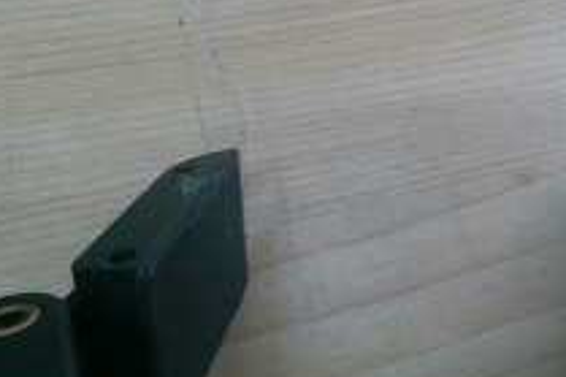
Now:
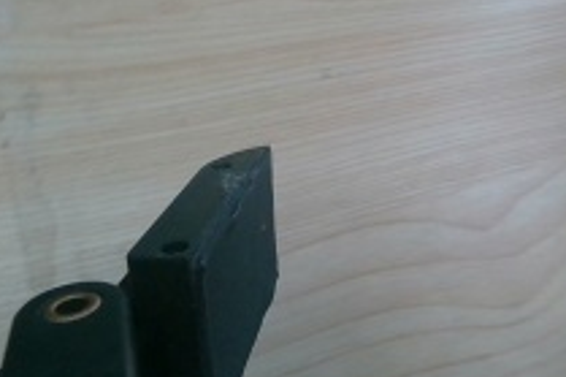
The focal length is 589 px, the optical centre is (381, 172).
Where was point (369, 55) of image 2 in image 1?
out of view
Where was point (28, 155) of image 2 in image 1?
[208, 36]
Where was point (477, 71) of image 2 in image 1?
out of view
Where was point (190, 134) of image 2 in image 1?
[409, 12]
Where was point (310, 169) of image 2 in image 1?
out of view
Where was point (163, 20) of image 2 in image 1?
out of view
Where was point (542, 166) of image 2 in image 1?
out of view
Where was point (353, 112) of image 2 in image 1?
out of view
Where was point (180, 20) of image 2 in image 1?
out of view
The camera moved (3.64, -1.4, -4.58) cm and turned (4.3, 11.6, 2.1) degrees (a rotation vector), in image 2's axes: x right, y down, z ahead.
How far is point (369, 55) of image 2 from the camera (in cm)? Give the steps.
In image 1: out of view, so can't triangulate
Depth by eye ≈ 20.8 cm
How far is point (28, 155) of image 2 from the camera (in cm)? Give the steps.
In image 1: (208, 36)
Lens distortion: small
With the camera's turn undone = (208, 36) rotated by (-4.3, -11.6, -2.1) degrees = (67, 81)
Parallax in y = 81 − 155 = -74 px
Pixels from centre = 81 − 172 = -91 px
Depth = (focal length × move down − pixels from centre × move ahead) ÷ parallax = (589 × (-1.4) − (-91) × (-4.58)) ÷ (-74) = (-824.6 − 416.78) ÷ (-74) = -1241.38 ÷ (-74) = 16.8 cm
